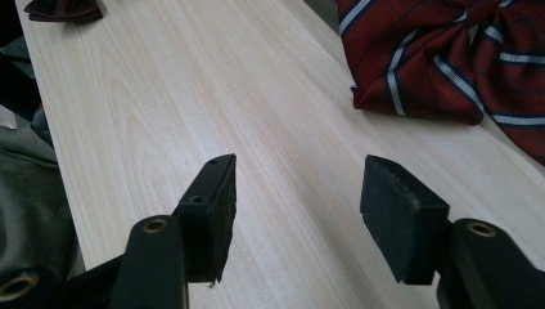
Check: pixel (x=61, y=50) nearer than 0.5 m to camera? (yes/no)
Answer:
Yes
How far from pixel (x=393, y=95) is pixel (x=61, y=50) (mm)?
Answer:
I get 292 mm.
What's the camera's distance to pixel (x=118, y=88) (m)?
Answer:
Depth: 0.227 m.
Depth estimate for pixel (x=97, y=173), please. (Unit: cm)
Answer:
Looks like 20.7 cm.
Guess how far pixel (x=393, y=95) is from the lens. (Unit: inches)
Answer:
The depth is 5.8 in.
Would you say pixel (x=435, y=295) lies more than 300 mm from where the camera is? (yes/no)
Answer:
No
